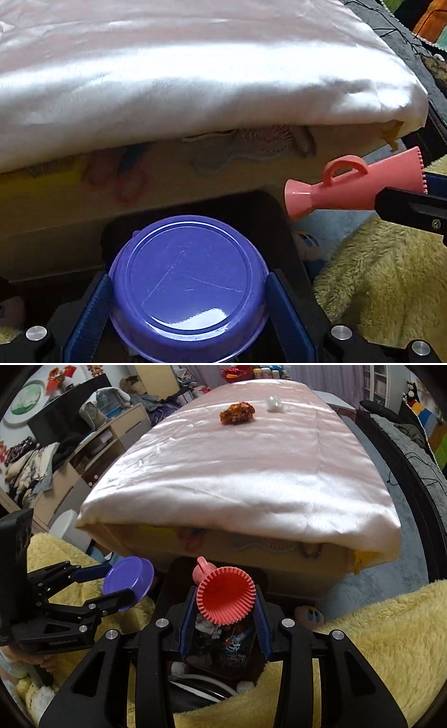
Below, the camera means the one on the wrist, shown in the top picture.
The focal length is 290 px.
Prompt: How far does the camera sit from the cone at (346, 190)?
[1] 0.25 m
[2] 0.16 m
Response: [2] 0.16 m

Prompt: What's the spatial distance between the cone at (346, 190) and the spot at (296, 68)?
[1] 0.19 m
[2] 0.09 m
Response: [2] 0.09 m

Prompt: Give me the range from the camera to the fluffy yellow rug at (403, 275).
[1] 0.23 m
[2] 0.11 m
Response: [1] 0.23 m

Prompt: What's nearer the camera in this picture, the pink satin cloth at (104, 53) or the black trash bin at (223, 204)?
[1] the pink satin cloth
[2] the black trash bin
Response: [1] the pink satin cloth

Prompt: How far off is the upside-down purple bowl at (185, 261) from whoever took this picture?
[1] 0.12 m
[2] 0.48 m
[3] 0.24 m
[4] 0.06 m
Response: [1] 0.12 m

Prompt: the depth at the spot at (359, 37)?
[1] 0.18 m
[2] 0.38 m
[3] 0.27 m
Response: [3] 0.27 m

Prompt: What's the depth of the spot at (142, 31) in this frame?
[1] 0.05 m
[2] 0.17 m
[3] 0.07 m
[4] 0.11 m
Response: [2] 0.17 m

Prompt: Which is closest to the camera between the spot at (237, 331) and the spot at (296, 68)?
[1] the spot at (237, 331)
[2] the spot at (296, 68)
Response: [1] the spot at (237, 331)

